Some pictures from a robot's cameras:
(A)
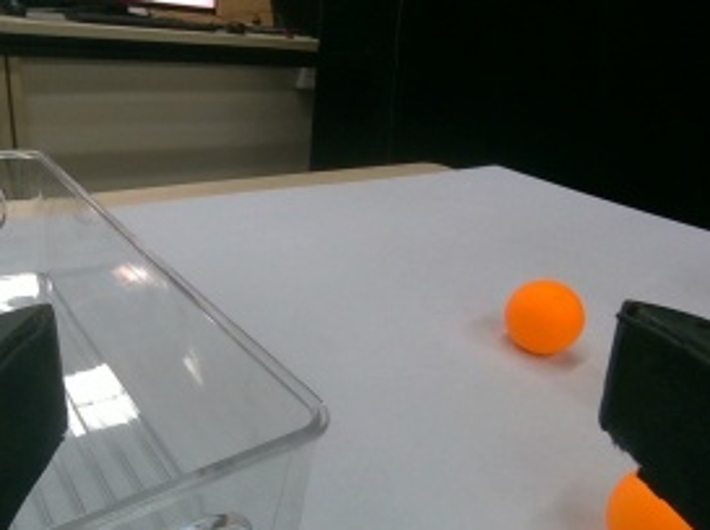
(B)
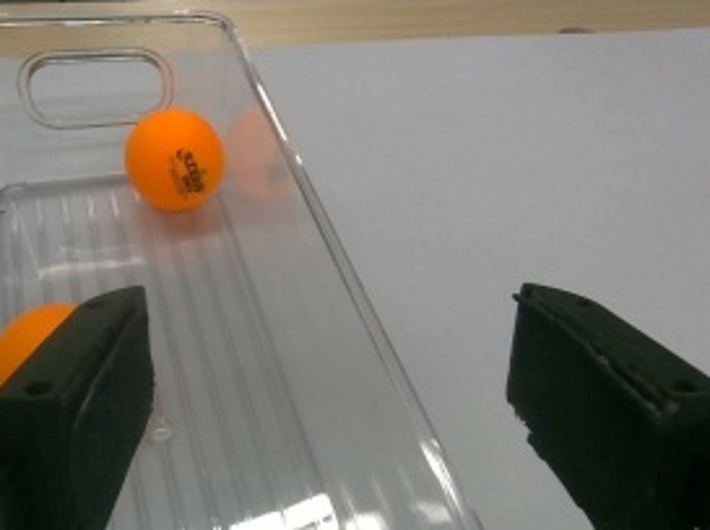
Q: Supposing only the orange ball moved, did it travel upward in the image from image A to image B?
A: yes
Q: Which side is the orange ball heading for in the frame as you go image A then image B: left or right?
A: left
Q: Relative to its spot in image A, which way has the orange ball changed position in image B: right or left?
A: left
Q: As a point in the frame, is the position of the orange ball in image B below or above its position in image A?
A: above
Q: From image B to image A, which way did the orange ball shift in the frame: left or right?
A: right
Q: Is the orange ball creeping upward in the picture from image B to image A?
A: no
